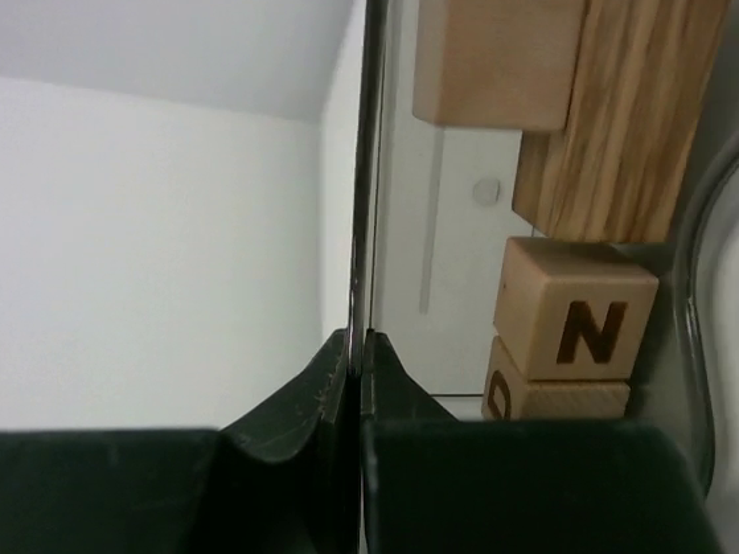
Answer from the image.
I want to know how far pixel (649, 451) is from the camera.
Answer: 0.032 m
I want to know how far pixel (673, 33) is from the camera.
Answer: 0.116 m
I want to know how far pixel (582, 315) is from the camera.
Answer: 0.142 m
